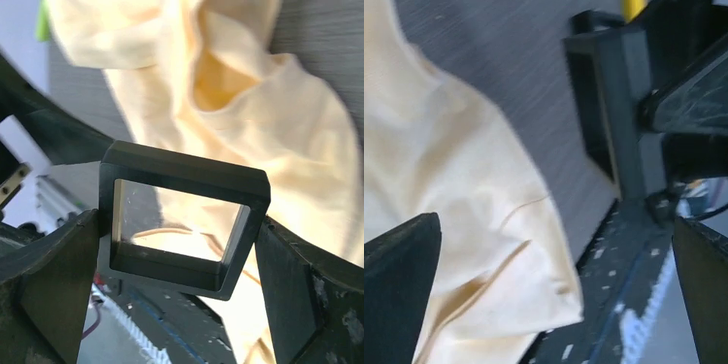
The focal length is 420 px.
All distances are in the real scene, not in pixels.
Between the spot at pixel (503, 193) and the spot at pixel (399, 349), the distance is 199 millimetres.
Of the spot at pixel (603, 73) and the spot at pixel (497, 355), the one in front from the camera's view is the spot at pixel (603, 73).
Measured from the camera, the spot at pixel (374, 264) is 98 millimetres away.
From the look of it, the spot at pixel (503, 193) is 309 millimetres from the camera.
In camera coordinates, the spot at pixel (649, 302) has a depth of 450 millimetres.
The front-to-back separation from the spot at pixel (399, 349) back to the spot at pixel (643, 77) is 48 millimetres.
